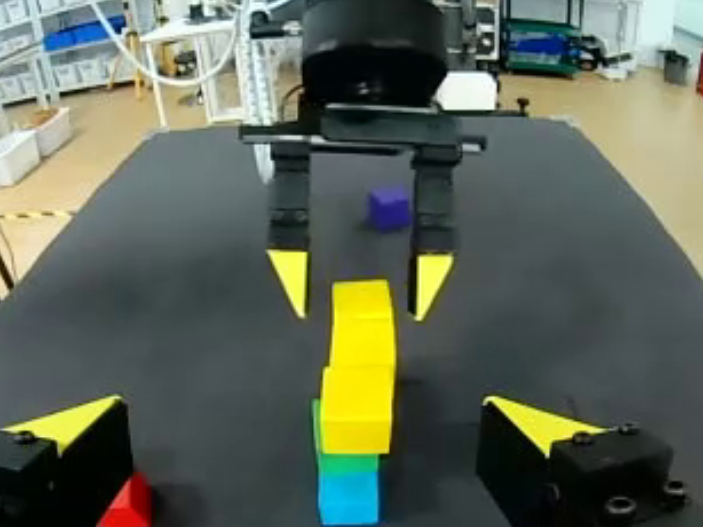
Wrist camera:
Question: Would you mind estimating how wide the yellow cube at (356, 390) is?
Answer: About 0.030 m, judging by the image.

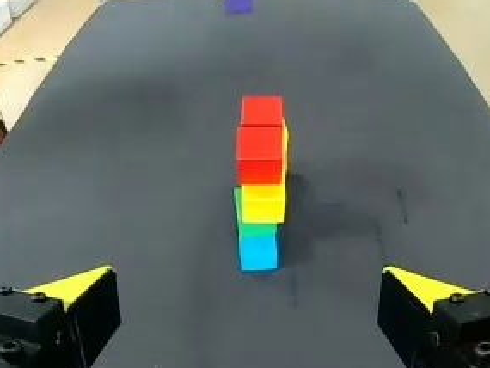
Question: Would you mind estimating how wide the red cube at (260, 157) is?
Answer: About 0.030 m, judging by the image.

